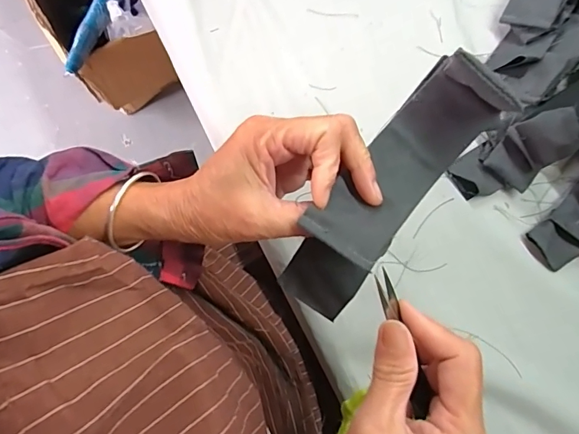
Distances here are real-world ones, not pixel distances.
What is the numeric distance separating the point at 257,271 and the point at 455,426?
29.9 centimetres

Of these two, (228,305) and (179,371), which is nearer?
(179,371)

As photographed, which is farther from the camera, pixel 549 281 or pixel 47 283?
pixel 549 281

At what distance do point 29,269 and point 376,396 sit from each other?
0.164 meters

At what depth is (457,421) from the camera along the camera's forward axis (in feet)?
0.646

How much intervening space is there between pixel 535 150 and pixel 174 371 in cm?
34.0

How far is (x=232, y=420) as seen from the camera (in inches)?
8.71

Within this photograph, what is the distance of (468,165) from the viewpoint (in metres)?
0.397

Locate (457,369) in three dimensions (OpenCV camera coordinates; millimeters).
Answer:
(81, 74, 205)

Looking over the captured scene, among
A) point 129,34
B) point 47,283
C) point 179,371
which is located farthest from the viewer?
point 129,34

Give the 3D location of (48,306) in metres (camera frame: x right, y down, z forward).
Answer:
(-0.100, 0.037, 0.180)

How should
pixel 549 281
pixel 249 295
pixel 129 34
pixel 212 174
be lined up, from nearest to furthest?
pixel 212 174, pixel 549 281, pixel 249 295, pixel 129 34

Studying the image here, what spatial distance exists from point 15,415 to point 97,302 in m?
0.062

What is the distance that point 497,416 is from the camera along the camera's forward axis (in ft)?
1.186

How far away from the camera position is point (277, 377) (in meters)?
0.423

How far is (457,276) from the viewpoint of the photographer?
0.387 metres

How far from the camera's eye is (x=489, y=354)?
1.219 ft

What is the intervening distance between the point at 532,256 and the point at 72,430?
1.236 feet

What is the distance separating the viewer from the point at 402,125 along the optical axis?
0.860 ft

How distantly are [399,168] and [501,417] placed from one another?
0.252m

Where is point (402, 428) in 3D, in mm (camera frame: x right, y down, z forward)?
(53, 100, 202)

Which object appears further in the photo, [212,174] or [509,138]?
[509,138]

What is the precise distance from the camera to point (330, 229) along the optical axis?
0.227m
